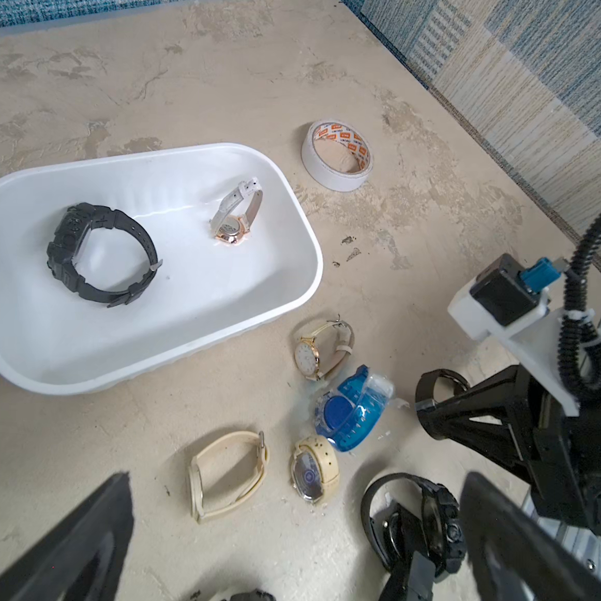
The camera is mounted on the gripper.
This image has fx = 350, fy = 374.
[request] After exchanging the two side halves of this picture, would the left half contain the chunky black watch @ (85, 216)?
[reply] no
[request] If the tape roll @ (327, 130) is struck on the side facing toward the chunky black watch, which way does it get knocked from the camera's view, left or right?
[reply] right
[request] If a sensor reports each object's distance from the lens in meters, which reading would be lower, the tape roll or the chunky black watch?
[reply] the chunky black watch
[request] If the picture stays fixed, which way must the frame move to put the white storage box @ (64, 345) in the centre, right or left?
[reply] left
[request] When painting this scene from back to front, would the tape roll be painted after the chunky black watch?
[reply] no
